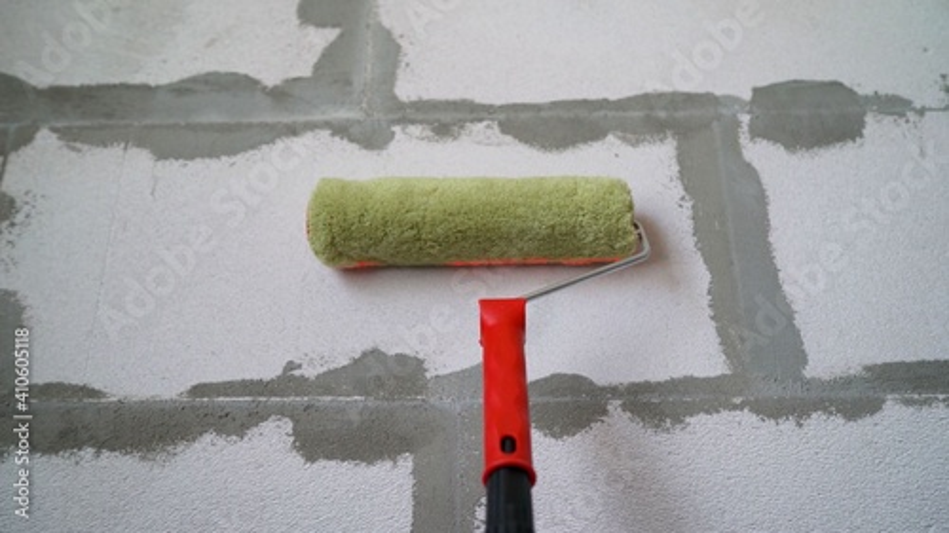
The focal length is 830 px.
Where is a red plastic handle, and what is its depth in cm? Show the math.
Location: (505, 387)
Endpoints: (502, 300), (509, 465)
Apparent size = sqrt((509 - 502)^2 + (465 - 300)^2) = 165 px
Actual size ≈ 11.5 cm
Distance = focal length * actual size / apparent size = 830 * 11.5 / 165 = 57.8 cm
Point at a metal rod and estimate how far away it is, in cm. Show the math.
Location: (600, 270)
Endpoints: (528, 300), (648, 245)
Apparent size = sqrt((648 - 528)^2 + (300 - 245)^2) = 132 px
Actual size ≈ 10.7 cm
Distance = focal length * actual size / apparent size = 830 * 10.7 / 132 = 67.3 cm
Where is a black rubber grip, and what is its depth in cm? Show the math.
Location: (509, 501)
Endpoints: (507, 469), (511, 532)
Apparent size = sqrt((511 - 507)^2 + (532 - 469)^2) = 63 px
Actual size ≈ 4.0 cm
Distance = focal length * actual size / apparent size = 830 * 4.0 / 63 = 52.7 cm
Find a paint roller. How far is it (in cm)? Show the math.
Location: (486, 241)
Endpoints: (441, 181), (532, 530)
Apparent size = sqrt((532 - 441)^2 + (530 - 181)^2) = 361 px
Actual size ≈ 28.4 cm
Distance = focal length * actual size / apparent size = 830 * 28.4 / 361 = 65.3 cm
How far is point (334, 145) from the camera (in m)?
0.77
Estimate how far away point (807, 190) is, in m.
0.74
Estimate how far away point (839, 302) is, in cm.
70.0
